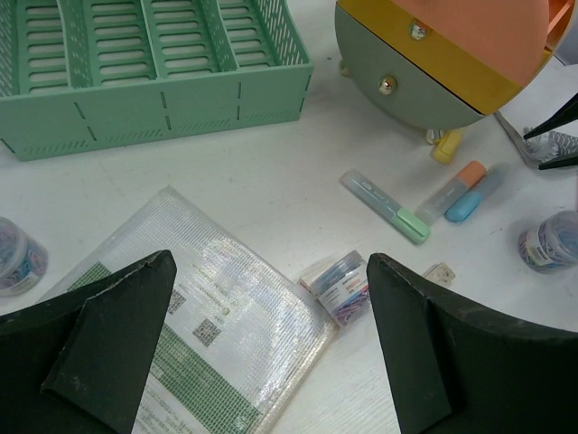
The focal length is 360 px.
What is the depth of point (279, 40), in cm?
45.7
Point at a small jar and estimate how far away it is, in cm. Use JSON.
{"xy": [546, 246], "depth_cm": 39.0}
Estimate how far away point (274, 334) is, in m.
0.341
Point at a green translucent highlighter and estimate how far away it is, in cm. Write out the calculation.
Location: (356, 183)
Endpoints: (345, 174), (426, 238)
Apparent size = sqrt((426 - 345)^2 + (238 - 174)^2) = 103 px
Actual size: about 11.9 cm
Distance from the camera = focal length * actual size / apparent size = 360 * 11.9 / 103 = 41.6 cm
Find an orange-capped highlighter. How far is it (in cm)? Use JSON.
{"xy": [440, 202], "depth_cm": 43.3}
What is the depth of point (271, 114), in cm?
43.3
